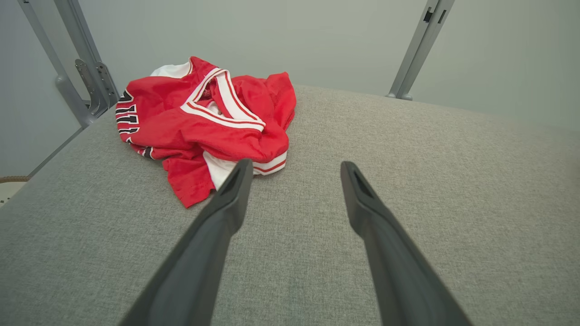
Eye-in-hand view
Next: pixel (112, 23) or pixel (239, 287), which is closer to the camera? Pixel (239, 287)
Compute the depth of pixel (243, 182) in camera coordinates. 9.3 cm
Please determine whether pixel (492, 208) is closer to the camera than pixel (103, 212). No
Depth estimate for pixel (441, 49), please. 56.4 cm
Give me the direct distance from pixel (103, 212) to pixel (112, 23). 64.7 cm
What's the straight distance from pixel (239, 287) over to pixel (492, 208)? 26.6 cm
